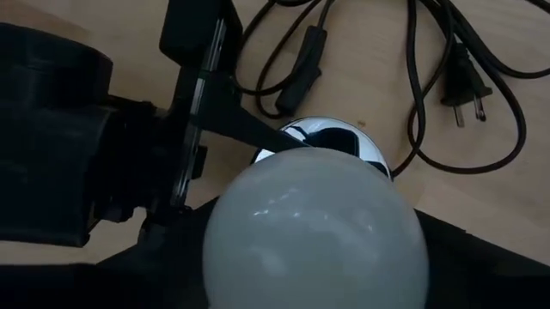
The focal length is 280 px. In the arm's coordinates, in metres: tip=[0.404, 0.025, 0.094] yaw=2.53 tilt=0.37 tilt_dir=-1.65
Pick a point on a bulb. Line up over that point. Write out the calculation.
Bulb: at (314, 227)
Going straight down, the gripper lands at: (303, 203)
Error right in the image ≈ 0.007 m
Error up in the image ≈ 0.005 m, ignoring height (the point only appears below the landing spot because of the viewpoint)
Image right, in the arm's axes = (cos(yaw), sin(yaw)) = (cos(2.53), sin(2.53)) = (-0.819, 0.574)
Image up, in the arm's axes = (-sin(yaw), cos(yaw)) = (-0.574, -0.819)
Move = error right × image right + error up × image up = 0.007 × (-0.819, 0.574) + 0.005 × (-0.574, -0.819) = (-0.009, 0.000) m
New position = tip + move = (0.404, 0.025) + (-0.009, 0.000) = (0.395, 0.025) m
Distance to move = √((-0.009)² + 0.000²) = 0.009 m
Lined up before the move (within 0.02 m)? 0.009 < 0.02, so yes
